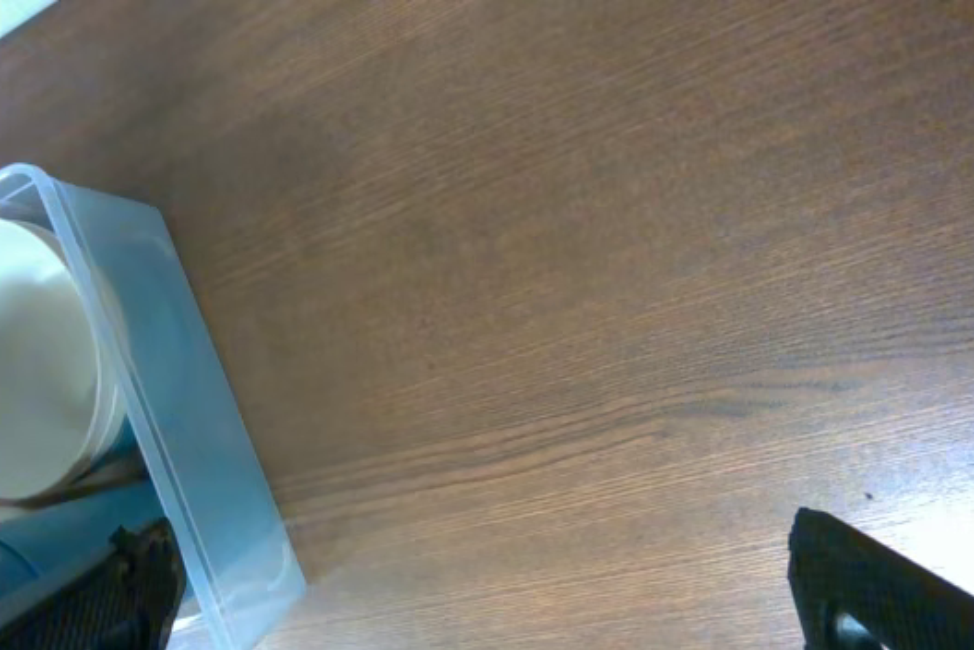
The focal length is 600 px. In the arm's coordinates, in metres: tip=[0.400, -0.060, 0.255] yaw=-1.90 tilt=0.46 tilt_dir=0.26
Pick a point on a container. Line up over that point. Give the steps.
Container: at (246, 582)
Spot straight below the gripper: (592, 370)
Gap right in the image ≈ -0.196 m
Gap up in the image ≈ -0.128 m
Image right, in the arm's axes = (cos(yaw), sin(yaw)) = (cos(-1.90), sin(-1.90)) = (-0.323, -0.946)
Image up, in the arm's axes = (-sin(yaw), cos(yaw)) = (0.946, -0.323)
Move = gap right × image right + gap up × image up = -0.196 × (-0.323, -0.946) + (-0.128) × (0.946, -0.323) = (-0.058, 0.227) m
New position = tip + move = (0.400, -0.060) + (-0.058, 0.227) = (0.342, 0.167) m
Distance to move = √((-0.058)² + 0.227²) = 0.234 m
Lined up before the move (within 0.02 m)? 0.234 ≥ 0.02, so no
